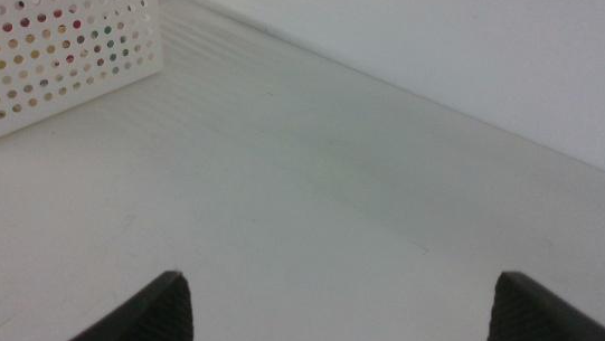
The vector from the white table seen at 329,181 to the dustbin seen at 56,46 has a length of 305 millimeters.
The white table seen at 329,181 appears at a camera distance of 484 millimeters.
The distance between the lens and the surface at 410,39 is 582 millimeters.
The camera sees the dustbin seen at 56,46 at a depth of 516 millimeters.
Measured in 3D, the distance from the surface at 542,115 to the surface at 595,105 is 51 millimeters.
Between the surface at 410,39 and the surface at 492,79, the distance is 105 millimeters.
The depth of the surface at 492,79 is 537 millimeters.
